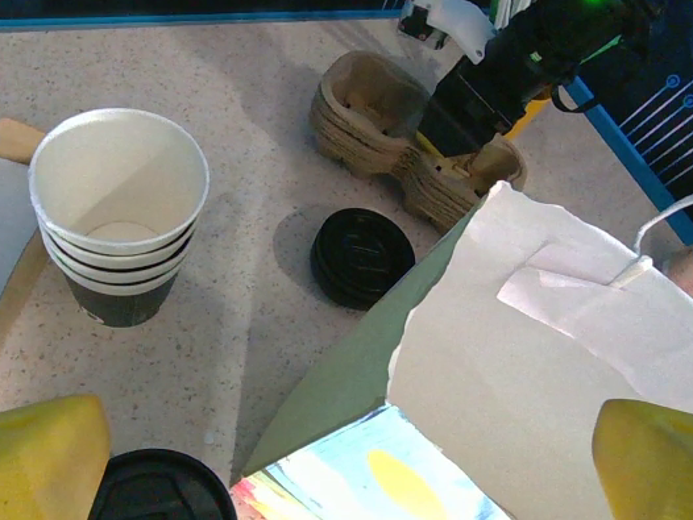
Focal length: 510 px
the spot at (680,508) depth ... 2.9 in
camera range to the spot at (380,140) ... 17.8 in
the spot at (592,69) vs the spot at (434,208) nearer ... The spot at (434,208)
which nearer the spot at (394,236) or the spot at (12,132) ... The spot at (12,132)
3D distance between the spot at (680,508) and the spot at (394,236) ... 15.7 in
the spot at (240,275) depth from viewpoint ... 17.2 in
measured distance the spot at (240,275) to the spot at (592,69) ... 26.2 in
